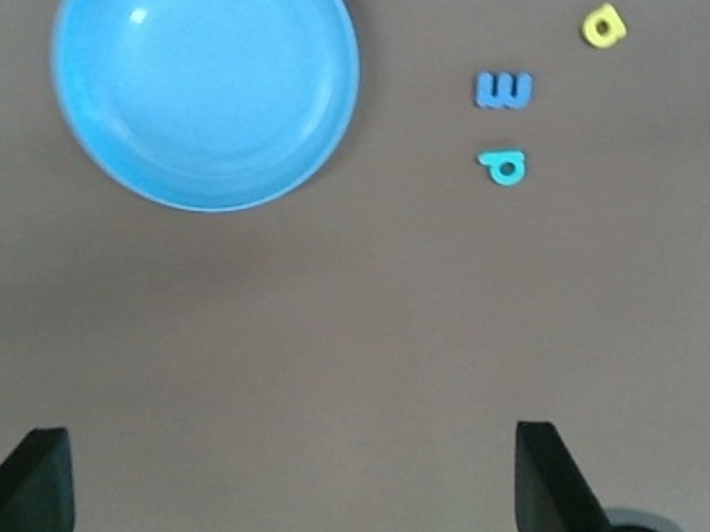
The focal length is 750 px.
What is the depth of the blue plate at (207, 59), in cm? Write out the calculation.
Real size ≈ 19.8 cm
Edges: (53, 61), (356, 61)
Apparent size = 356 - 53 = 303 px
Depth = focal length * real size / apparent size = 750 * 19.8 / 303 = 49.0 cm
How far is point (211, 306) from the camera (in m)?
0.56
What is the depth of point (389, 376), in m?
0.58
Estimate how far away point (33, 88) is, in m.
0.52
